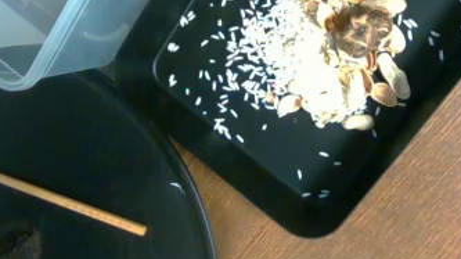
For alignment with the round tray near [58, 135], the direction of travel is left.
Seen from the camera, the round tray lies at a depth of 37.4 centimeters.
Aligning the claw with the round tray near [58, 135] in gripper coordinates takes 16.2 centimeters left and 12.6 centimeters down.
